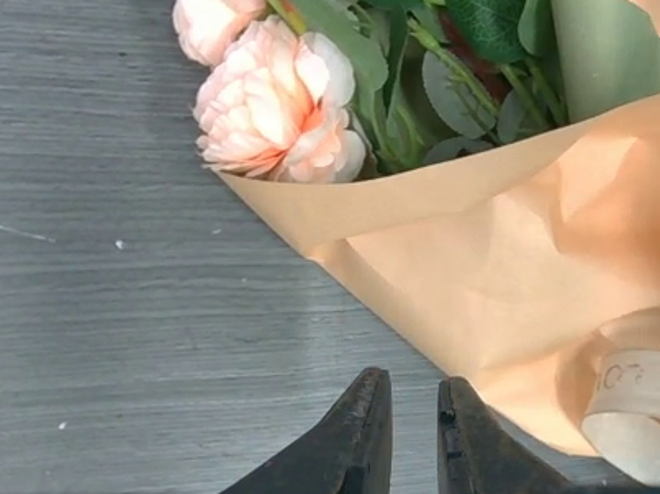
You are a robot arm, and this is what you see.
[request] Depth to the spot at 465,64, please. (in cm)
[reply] 27.5 cm.
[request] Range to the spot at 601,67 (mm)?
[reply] 230 mm.
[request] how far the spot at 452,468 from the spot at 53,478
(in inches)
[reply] 9.2 in.
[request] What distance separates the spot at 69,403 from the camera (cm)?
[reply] 28.1 cm.
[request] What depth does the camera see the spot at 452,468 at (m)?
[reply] 0.090 m.
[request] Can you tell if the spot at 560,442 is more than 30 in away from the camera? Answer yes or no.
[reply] No.
